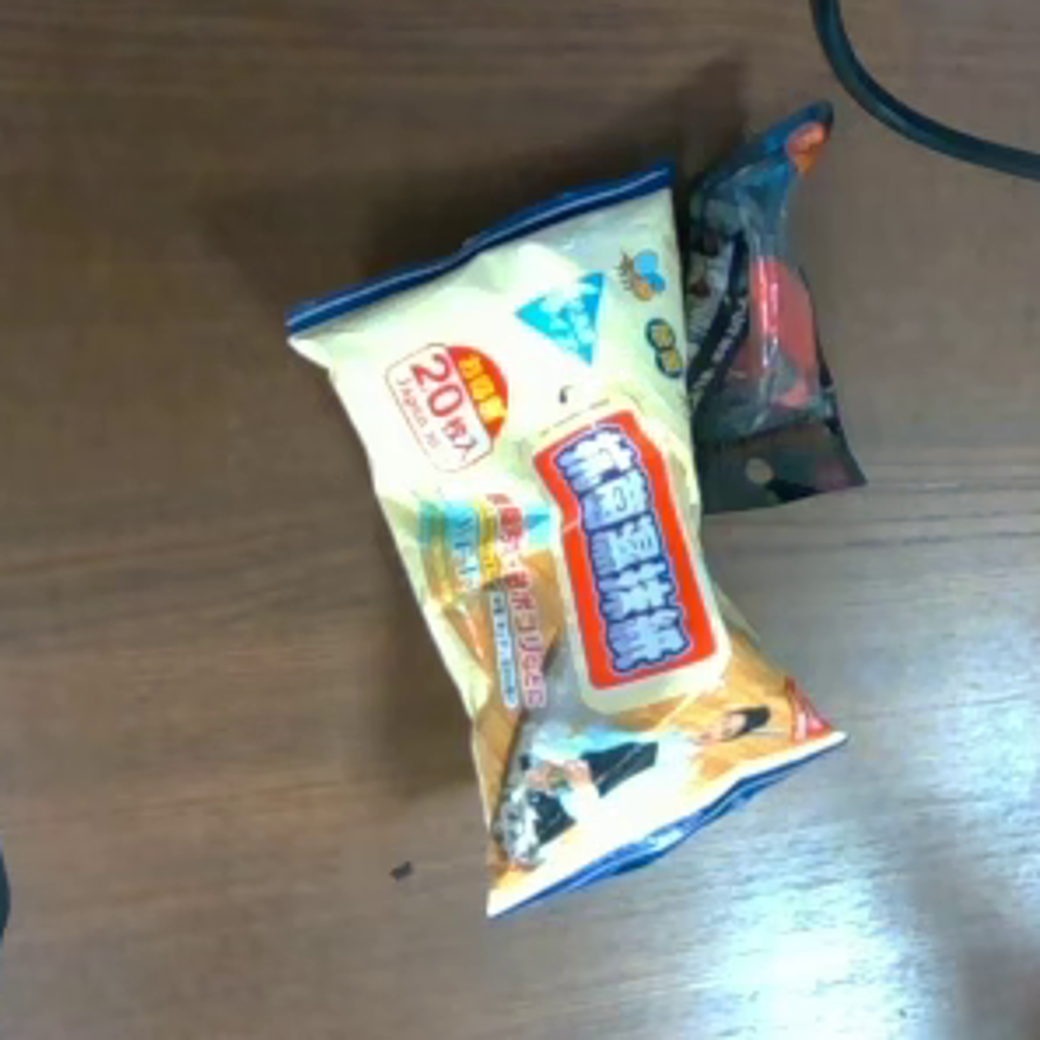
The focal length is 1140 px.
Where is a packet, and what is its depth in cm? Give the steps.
Position in the image: (761, 386)
Endpoints: (750, 140), (782, 503)
Size in the image = sqrt((782 - 750)^2 + (503 - 140)^2) = 364 px
Physical size: about 12.5 cm
Distance = focal length * physical size / size in the image = 1140 * 12.5 / 364 = 39.1 cm
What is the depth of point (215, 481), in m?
0.370
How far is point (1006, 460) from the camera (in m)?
0.446
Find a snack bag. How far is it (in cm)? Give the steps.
Position in the image: (505, 355)
Endpoints: (474, 239), (681, 838)
Size in the image = sqrt((681 - 474)^2 + (838 - 239)^2) = 634 px
Physical size: about 20.8 cm
Distance = focal length * physical size / size in the image = 1140 * 20.8 / 634 = 37.4 cm
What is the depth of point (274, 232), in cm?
36.4
